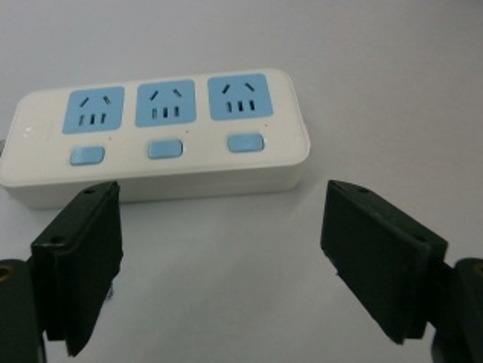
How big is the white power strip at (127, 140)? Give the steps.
True size ≈ 16.5 cm
Opposite edges: (4, 150), (304, 127)
Apparent size = √((304 − 4)² + (150 − 127)²) = 301 px
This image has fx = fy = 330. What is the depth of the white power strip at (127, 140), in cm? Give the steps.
Depth = focal length × true size ÷ apparent size = 330 × 16.5 ÷ 301 = 18.1 cm
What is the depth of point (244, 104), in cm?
18.6
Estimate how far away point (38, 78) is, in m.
0.259
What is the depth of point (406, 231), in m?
0.071
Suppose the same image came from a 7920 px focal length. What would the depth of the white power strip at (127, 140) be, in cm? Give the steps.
Depth = focal length × true size ÷ apparent size = 7920 × 16.5 ÷ 301 = 434.2 cm
